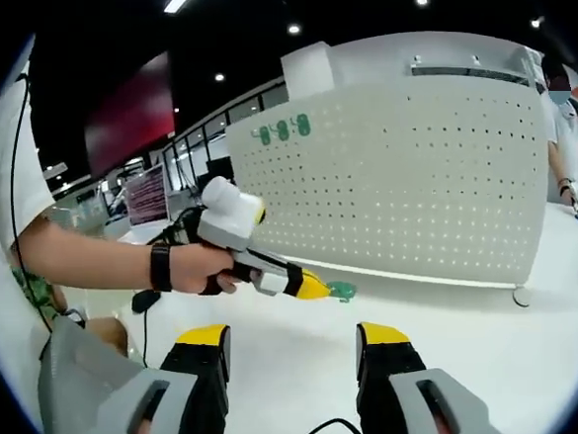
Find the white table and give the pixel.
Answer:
(487, 320)

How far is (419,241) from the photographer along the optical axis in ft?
1.07

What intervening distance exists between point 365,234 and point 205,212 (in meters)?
0.30

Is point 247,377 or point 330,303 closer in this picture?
point 247,377

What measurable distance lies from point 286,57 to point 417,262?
10.425 feet

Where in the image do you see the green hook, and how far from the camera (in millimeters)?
(342, 290), 253 millimeters

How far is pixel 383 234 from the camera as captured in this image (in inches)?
14.40

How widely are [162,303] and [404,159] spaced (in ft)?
2.00

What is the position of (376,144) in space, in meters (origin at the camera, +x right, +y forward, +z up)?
(0.147, 0.317, 0.124)

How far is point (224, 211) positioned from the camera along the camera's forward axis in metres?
0.22

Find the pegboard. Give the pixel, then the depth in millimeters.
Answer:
[418,172], 290 millimeters

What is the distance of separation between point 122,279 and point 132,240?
62.0cm

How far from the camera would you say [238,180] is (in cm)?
55.2

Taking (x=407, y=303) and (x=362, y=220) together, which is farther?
(x=362, y=220)

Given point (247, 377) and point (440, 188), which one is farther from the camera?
point (440, 188)

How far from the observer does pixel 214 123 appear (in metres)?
4.61

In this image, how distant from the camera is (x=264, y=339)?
294mm

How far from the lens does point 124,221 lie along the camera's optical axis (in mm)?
3064

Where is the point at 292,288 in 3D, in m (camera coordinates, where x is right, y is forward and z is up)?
(0.005, 0.237, -0.084)

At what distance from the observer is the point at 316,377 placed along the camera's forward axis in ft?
0.70
